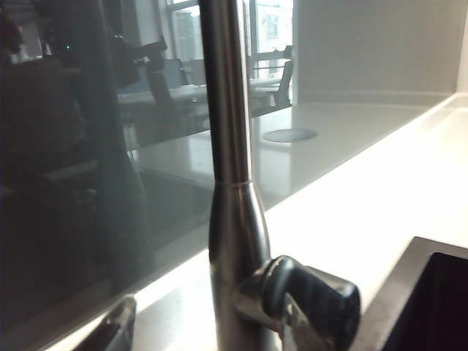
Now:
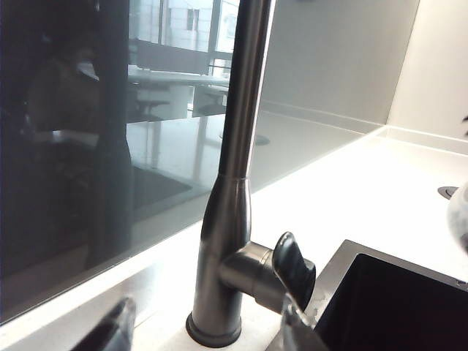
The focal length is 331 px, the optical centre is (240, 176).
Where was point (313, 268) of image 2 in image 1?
[353, 290]
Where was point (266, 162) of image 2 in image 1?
[304, 157]
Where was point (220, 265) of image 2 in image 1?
[234, 293]
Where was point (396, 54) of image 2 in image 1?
[455, 11]
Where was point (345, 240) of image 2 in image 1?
[415, 238]
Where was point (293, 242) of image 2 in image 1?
[295, 267]
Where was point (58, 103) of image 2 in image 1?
[3, 126]
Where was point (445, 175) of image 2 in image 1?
out of view
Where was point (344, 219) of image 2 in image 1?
[411, 210]
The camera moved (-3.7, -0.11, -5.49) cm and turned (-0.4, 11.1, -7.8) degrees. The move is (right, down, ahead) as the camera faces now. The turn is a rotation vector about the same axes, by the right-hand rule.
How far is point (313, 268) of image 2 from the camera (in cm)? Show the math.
Match in image 1: (353, 290)
Lens distortion: small
Corrected for the turn = (353, 290) rotated by (0.4, -11.1, 7.8) degrees = (270, 292)
Disparity in x = 270 − 313 = -43 px
Pixels from centre = 270 − 240 = 30 px
Depth = (focal length × move right − pixels from centre × move ahead) / disparity = (331 × (-3.7) − 30 × (-5.49)) / (-43) = (-1224.7 − (-164.7)) / (-43) = -1060 / (-43) = 24.7 cm
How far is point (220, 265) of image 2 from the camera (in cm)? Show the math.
Match in image 1: (234, 293)
Lens distortion: small
Corrected for the turn = (234, 293) rotated by (0.4, -11.1, 7.8) degrees = (153, 287)
Disparity in x = 153 − 220 = -67 px
Pixels from centre = 153 − 240 = -87 px
Depth = (focal length × move right − pixels from centre × move ahead) / disparity = (331 × (-3.7) − (-87) × (-5.49)) / (-67) = (-1224.7 − 477.63) / (-67) = -1702.33 / (-67) = 25.4 cm
